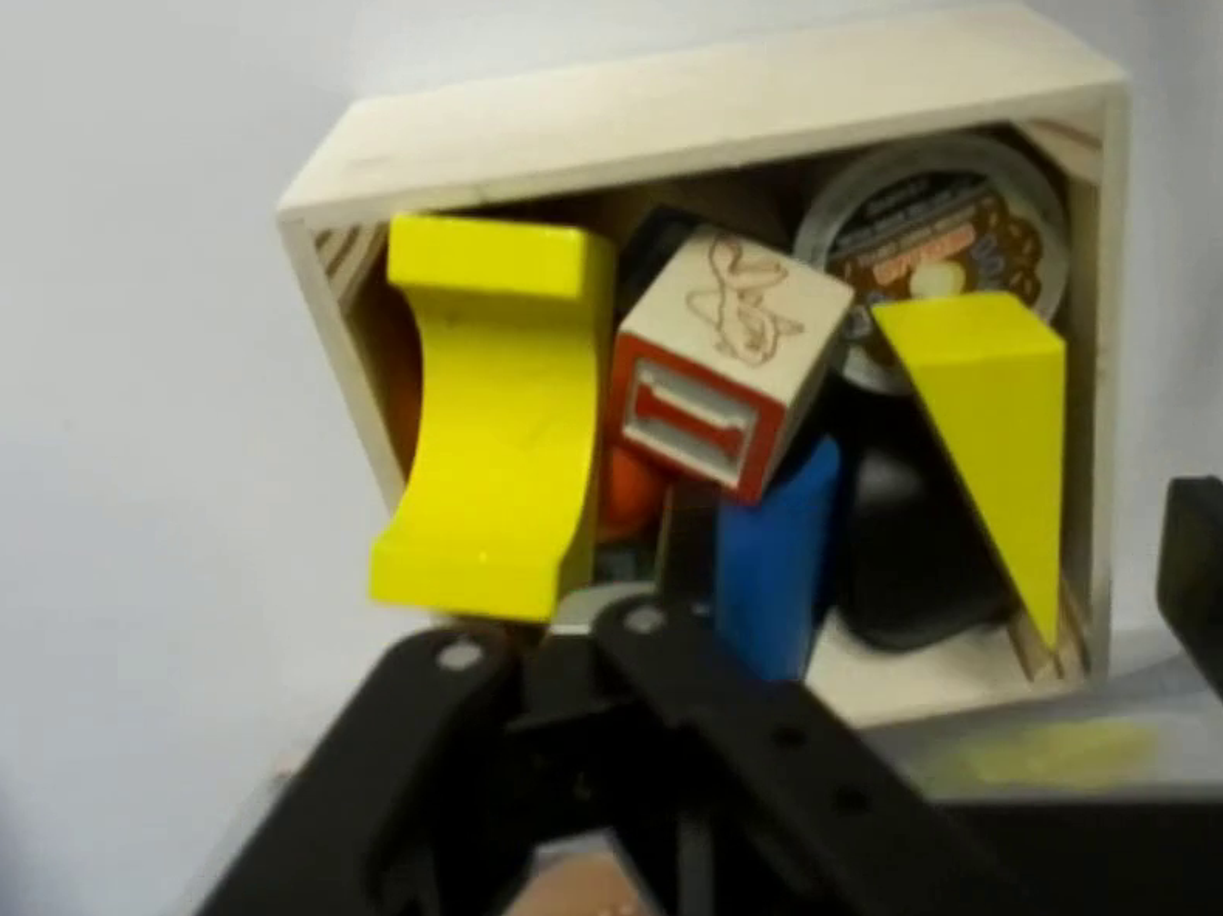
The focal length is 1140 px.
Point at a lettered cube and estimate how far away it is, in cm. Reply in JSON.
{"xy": [722, 358], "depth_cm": 17.6}
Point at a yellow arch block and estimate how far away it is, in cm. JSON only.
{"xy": [499, 409], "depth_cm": 18.4}
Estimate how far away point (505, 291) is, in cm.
17.1
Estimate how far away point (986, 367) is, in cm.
18.2
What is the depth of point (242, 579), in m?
0.28
